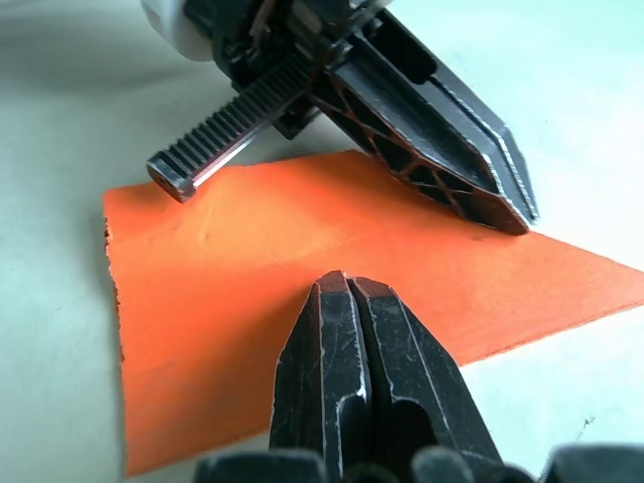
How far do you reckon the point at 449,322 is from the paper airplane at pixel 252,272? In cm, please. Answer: 5.5 centimetres.
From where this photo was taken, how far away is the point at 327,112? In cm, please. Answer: 11.8 centimetres.
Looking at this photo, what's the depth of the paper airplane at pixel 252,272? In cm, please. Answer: 10.8 centimetres.
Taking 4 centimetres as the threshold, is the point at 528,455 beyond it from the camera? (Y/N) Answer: Y.
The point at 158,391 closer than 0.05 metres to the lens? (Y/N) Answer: N.
